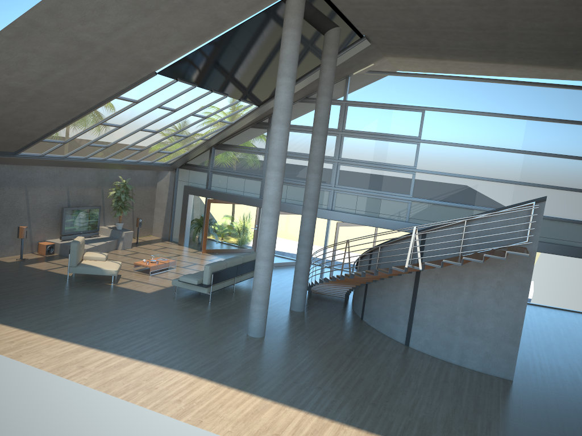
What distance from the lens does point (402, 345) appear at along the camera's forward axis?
436 inches

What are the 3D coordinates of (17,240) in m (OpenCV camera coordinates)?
(-7.93, 0.67, 14.60)

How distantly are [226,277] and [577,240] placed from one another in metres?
9.97

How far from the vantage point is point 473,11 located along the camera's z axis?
33.3ft

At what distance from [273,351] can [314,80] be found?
8312mm

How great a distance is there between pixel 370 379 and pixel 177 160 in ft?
39.3

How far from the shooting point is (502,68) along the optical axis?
1484 cm

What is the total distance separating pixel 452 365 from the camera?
1023 cm

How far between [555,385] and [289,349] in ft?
17.2

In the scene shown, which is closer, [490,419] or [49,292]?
[490,419]

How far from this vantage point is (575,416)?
8604 millimetres

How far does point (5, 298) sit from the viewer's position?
10.9 m

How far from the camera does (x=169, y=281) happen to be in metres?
13.9

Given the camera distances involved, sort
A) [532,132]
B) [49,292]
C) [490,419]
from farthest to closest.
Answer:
[532,132] → [49,292] → [490,419]

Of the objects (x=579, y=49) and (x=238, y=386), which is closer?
(x=238, y=386)

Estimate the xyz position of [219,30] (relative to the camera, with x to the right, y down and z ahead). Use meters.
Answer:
(-1.45, -3.78, 10.14)

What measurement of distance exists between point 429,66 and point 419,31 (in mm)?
3965

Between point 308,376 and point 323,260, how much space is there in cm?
774

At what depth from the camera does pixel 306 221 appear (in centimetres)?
1234

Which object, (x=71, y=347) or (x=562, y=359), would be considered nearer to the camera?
(x=71, y=347)

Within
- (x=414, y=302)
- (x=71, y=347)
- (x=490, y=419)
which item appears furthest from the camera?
(x=414, y=302)

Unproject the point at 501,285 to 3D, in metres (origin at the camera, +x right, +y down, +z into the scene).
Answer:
(4.09, 1.32, 9.80)

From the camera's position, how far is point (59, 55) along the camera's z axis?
9079 millimetres
